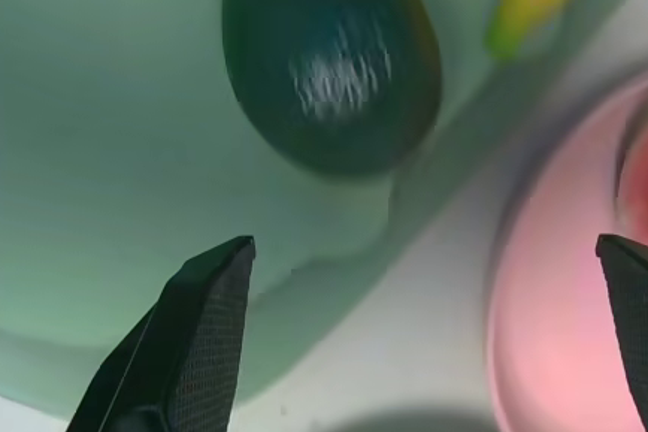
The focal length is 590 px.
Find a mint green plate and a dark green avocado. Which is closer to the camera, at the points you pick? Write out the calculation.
Mint green plate: pixel (85, 153), depth ≈ 17.2 cm
Dark green avocado: pixel (332, 50), depth ≈ 14.4 cm
Comparison: 14.4 < 17.2
Closer: dark green avocado
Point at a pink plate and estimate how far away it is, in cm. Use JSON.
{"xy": [571, 426], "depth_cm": 23.9}
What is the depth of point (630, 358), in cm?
10.9
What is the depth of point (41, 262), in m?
0.174
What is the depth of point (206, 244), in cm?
18.9
